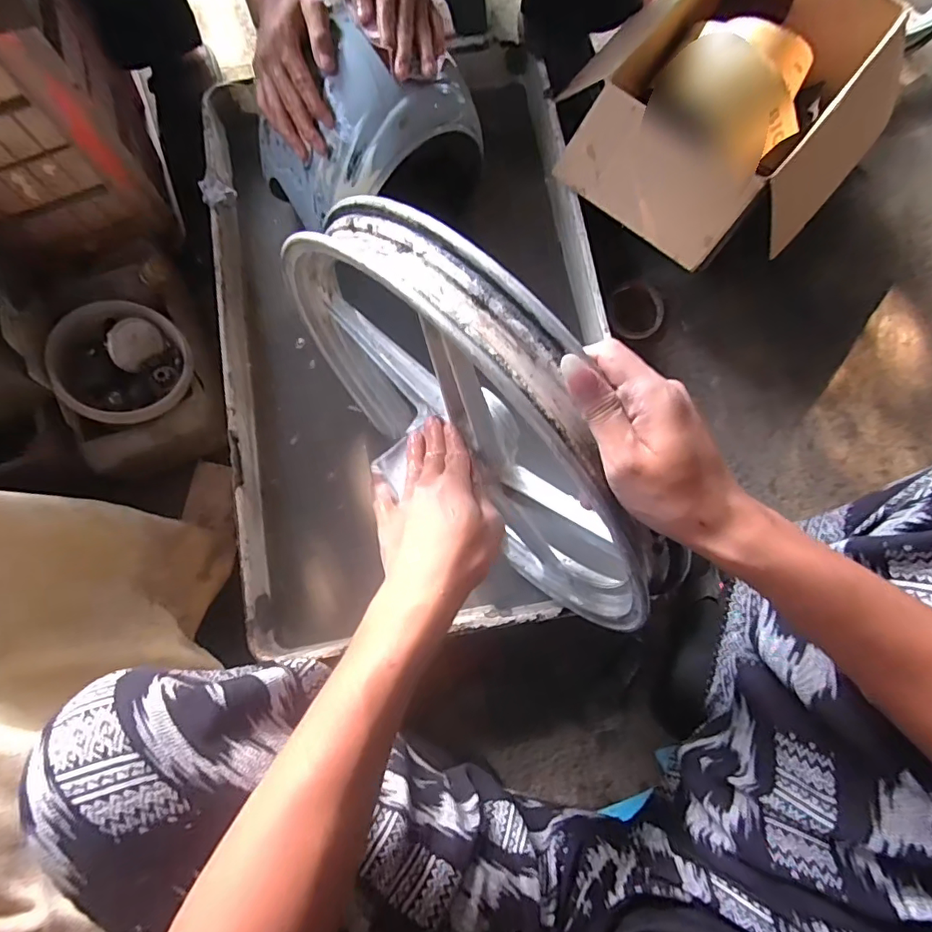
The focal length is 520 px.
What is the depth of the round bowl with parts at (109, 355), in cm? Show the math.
Edges: (44, 362), (193, 362)
Real span: about 18.1 cm
Span in pixels = 193 - 44 = 149 px
Depth = focal length * real span / span in pixels = 520 * 18.1 / 149 = 63.2 cm
